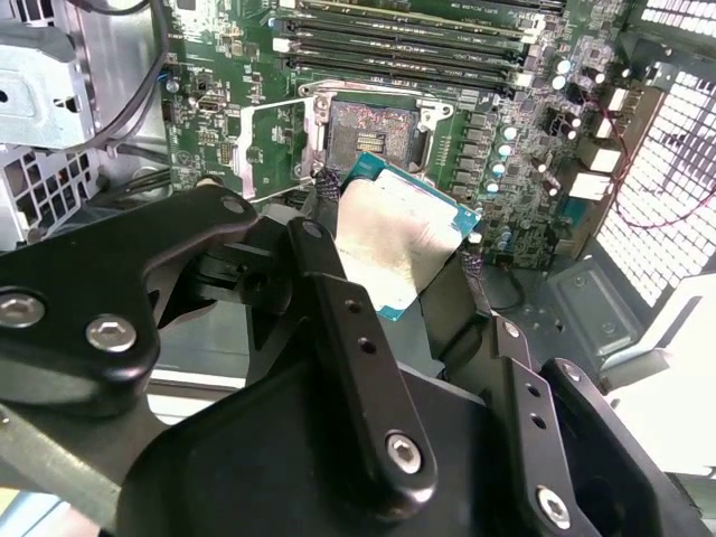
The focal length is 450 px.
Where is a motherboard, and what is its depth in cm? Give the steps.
Pixel: (473, 94)
Edges: (168, 134), (609, 134)
Size in the image = 609 - 168 = 441 px
Physical size ≈ 29.7 cm
Distance from the camera = focal length · physical size / size in the image = 450 · 29.7 / 441 = 30.3 cm
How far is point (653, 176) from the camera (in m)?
0.256
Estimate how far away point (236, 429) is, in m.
0.062
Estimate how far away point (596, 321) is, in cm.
26.6
